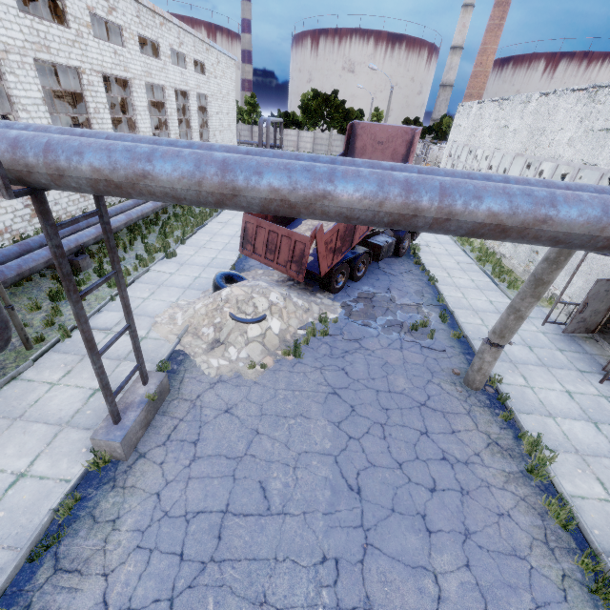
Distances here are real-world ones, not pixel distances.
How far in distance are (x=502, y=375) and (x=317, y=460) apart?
6.19 metres

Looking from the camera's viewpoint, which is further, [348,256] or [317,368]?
[348,256]

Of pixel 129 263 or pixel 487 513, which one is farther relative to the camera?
pixel 129 263

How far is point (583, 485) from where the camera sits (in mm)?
6152

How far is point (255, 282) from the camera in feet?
34.4

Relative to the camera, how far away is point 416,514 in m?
5.41

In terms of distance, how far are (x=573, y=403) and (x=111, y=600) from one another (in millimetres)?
10584

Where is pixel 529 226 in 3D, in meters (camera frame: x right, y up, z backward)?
(2.26, 0.79, -3.08)

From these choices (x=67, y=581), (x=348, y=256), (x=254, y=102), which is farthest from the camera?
(x=254, y=102)

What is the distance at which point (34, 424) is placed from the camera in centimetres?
618

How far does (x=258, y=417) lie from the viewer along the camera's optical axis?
22.4 ft

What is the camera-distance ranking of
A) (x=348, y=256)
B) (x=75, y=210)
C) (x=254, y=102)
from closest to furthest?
(x=348, y=256) → (x=75, y=210) → (x=254, y=102)

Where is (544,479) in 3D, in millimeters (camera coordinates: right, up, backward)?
(4789, -3494, -6094)

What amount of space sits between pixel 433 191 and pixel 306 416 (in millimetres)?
5525

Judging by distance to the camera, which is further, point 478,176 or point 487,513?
point 487,513

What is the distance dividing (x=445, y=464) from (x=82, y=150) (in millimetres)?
7776

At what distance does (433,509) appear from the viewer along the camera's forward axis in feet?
18.1

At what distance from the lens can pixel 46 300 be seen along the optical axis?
32.5ft

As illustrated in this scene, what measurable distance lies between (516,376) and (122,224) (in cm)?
1604

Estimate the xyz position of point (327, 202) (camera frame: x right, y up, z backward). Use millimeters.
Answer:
(230, 1051, -3129)

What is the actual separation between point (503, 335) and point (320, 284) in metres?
6.22

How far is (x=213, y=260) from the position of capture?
13648mm

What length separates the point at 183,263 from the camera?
13.1m
